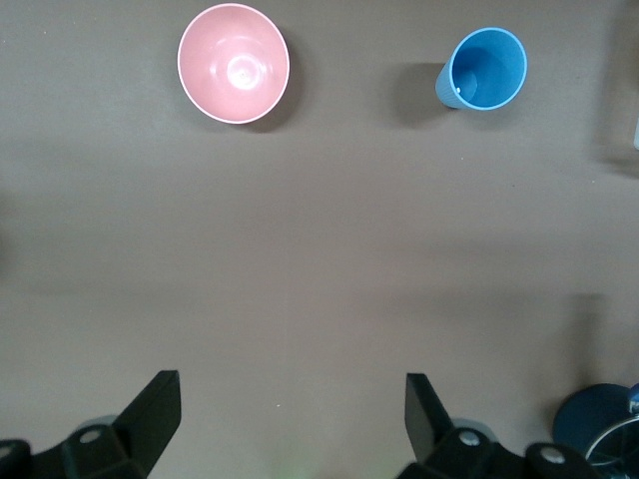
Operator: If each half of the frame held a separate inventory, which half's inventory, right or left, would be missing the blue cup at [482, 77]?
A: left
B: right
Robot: A
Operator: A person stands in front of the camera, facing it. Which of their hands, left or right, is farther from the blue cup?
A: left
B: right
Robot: B
